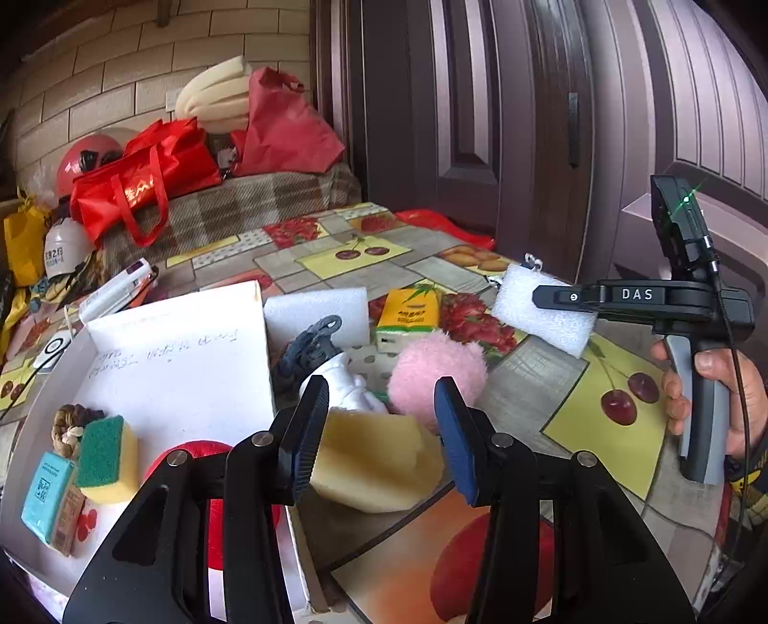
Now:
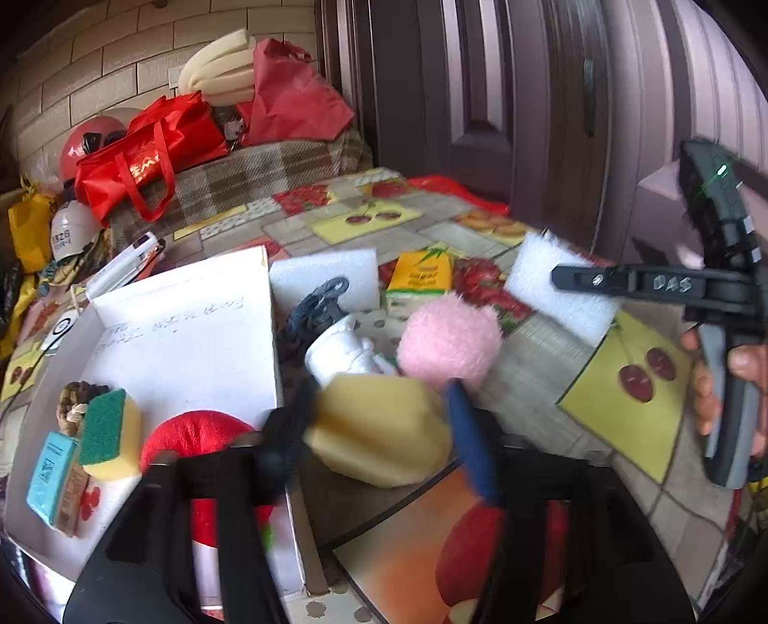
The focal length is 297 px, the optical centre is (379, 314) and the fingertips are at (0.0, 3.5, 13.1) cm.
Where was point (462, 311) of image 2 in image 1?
[450, 348]
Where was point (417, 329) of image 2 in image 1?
[407, 365]
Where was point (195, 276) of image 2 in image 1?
[189, 307]
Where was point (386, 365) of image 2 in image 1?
[376, 401]
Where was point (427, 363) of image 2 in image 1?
[417, 398]
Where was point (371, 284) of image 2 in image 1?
[362, 322]
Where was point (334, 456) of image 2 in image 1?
[331, 485]
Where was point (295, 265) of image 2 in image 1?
[289, 301]
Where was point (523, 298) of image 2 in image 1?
[508, 323]
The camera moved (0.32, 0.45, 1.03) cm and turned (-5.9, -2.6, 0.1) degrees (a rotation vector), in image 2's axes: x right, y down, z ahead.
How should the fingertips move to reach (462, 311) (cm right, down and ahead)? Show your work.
Match in image 1: (450, 348)
Lens distortion: small
Corrected for the turn = (450, 348) rotated by (5.9, 2.6, -0.1) degrees = (464, 317)
Shift in y = 317 − 311 = 6 px, too small to triangulate
Depth ≈ 17.9 cm
Right of the camera ≈ 5.2 cm
Down from the camera ≈ -0.2 cm
Offset = (right, down, depth) − fingertips = (5.2, -0.2, 17.9) − (0.0, 3.5, 13.1) = (5.2, -3.7, 4.8) cm
Would the fingertips close on that exact spot? no
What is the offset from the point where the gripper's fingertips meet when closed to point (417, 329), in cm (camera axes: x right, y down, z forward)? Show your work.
Match in image 1: (407, 365)
Lens distortion: small
Corrected for the turn = (407, 365) rotated by (5.9, 2.6, -0.1) degrees = (420, 334)
Shift in y = 334 − 329 = 5 px, too small to triangulate
Depth ≈ 17.0 cm
Right of the camera = (x − centre x) × depth / focal length = (417 − 379) × 17.0 / 297 = 2.2 cm
Down from the camera = (y − centre y) × depth / focal length = (329 − 314) × 17.0 / 297 = 0.9 cm
Offset = (right, down, depth) − fingertips = (2.2, 0.9, 17.0) − (0.0, 3.5, 13.1) = (2.2, -2.6, 3.9) cm
Would the fingertips close on that exact spot? no
